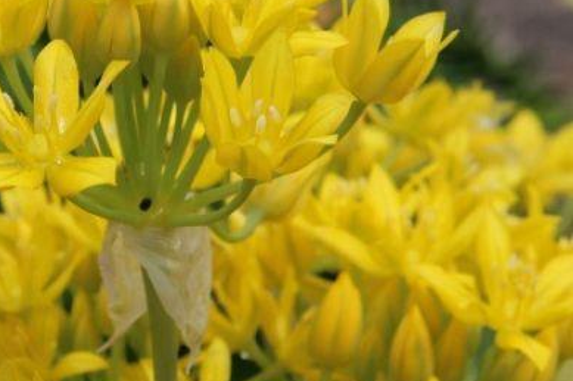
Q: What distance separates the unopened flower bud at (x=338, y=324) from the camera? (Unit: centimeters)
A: 34.6 centimeters
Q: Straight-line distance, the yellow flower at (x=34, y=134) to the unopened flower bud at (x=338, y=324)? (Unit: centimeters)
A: 5.7 centimeters
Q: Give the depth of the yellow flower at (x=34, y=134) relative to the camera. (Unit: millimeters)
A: 316 millimeters
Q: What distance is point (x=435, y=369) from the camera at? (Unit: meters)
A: 0.356 meters
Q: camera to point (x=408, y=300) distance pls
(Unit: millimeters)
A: 363 millimeters
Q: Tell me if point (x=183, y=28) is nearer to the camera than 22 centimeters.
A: No
